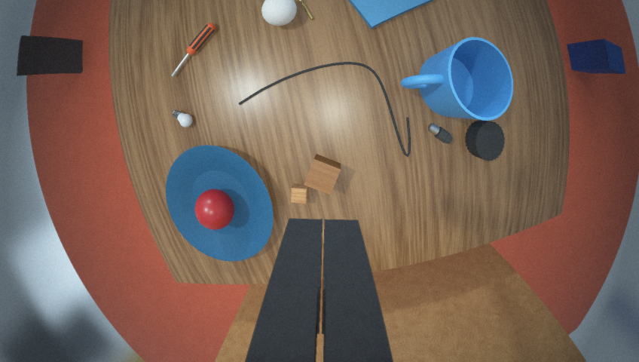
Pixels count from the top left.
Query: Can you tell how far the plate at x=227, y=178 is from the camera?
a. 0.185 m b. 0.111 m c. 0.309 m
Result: c. 0.309 m
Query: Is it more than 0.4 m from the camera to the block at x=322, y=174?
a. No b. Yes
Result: a. No
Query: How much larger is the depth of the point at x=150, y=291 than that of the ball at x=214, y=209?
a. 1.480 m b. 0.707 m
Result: a. 1.480 m
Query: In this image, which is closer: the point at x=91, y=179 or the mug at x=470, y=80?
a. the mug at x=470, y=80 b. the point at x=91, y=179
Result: a. the mug at x=470, y=80
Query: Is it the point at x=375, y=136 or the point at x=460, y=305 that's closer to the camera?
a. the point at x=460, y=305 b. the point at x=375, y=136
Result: b. the point at x=375, y=136
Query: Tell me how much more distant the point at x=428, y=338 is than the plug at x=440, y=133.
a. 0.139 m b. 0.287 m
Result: a. 0.139 m
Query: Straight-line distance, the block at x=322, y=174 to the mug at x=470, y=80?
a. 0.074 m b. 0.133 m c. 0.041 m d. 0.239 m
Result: d. 0.239 m
